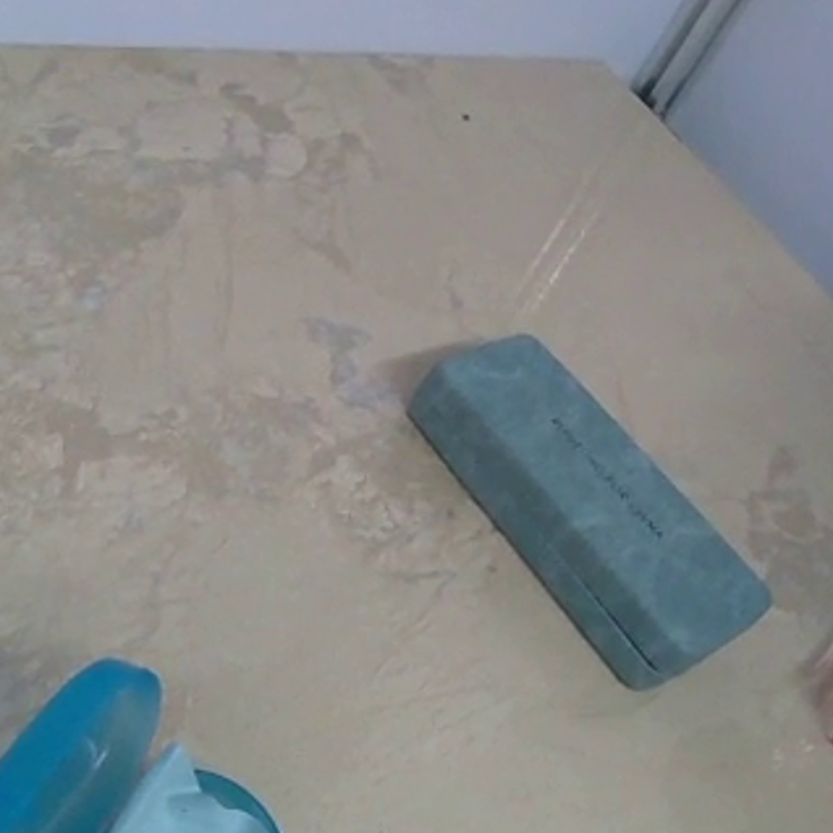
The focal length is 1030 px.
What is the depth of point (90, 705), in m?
0.250
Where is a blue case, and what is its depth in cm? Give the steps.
Location: (616, 540)
Opposite edges: (449, 359), (710, 652)
Size in pixels = sqrt((710 - 449)^2 + (652 - 359)^2) = 392 px
Real size ≈ 15.7 cm
Depth = focal length * real size / size in pixels = 1030 * 15.7 / 392 = 41.3 cm
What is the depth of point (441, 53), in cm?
67.2
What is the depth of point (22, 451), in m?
0.379
